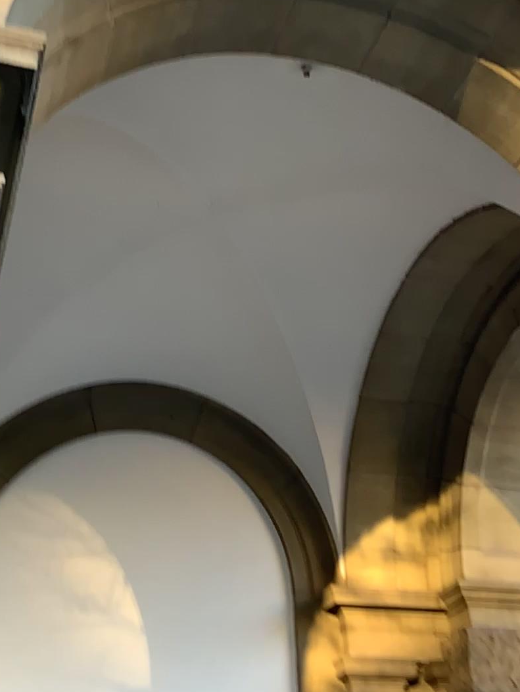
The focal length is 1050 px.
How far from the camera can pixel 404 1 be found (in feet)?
13.3

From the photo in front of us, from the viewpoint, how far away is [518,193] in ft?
15.2

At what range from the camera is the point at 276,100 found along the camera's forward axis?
463cm

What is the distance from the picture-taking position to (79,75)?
154 inches

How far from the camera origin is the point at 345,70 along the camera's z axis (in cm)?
443
